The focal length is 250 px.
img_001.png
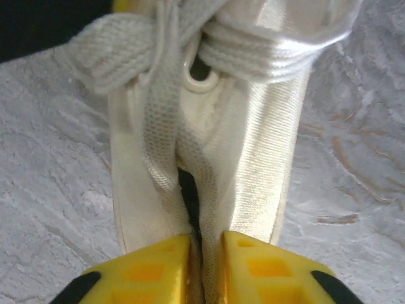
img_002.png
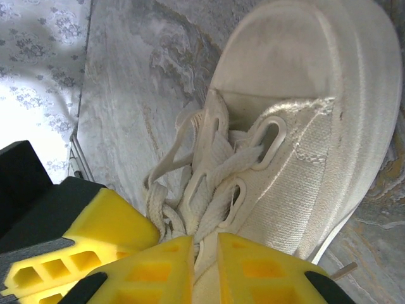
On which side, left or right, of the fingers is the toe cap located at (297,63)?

Right.

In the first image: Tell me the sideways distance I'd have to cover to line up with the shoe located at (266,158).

Right by 2.8 cm.

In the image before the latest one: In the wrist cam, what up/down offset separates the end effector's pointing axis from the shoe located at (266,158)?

Up by 2.2 cm.

